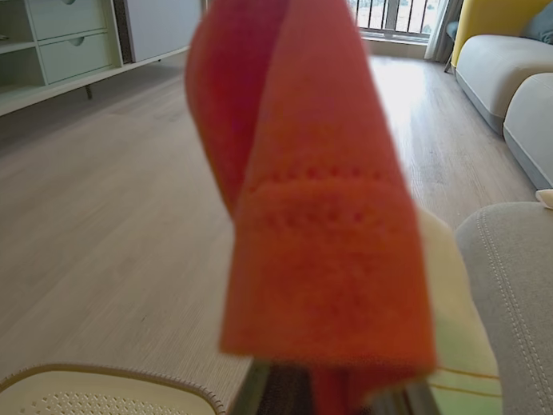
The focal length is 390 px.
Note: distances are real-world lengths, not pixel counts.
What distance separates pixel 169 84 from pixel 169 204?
1.341 metres

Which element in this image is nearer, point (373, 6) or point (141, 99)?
point (141, 99)

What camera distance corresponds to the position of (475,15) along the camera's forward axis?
2.432 m

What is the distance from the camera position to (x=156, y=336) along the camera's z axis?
78.3cm

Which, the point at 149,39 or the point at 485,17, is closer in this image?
the point at 149,39

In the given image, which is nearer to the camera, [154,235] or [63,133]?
[154,235]

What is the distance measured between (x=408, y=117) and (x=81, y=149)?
4.703ft

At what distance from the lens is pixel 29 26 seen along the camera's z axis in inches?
55.06

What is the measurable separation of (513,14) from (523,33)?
0.147 m

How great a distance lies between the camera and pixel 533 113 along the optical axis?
4.026 ft

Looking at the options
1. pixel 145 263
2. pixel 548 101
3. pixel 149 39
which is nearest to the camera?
pixel 145 263

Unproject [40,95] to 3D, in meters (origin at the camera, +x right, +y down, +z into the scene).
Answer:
(-0.826, -0.397, 1.481)

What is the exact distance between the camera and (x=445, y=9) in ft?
10.421

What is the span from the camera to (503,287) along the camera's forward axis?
380mm

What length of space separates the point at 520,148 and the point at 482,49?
0.951 m

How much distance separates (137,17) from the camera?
6.182ft

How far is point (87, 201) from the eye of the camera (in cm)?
120.1

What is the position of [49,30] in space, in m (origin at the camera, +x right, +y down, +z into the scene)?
(-0.807, -0.632, 1.475)

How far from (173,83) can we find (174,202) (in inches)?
52.60

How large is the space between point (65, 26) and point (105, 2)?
0.269 m

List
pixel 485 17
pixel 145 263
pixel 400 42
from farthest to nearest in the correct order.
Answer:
pixel 400 42 → pixel 485 17 → pixel 145 263

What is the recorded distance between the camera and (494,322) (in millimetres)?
362

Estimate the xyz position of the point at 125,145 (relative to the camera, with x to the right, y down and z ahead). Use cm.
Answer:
(-55.9, -23.5, 155.5)
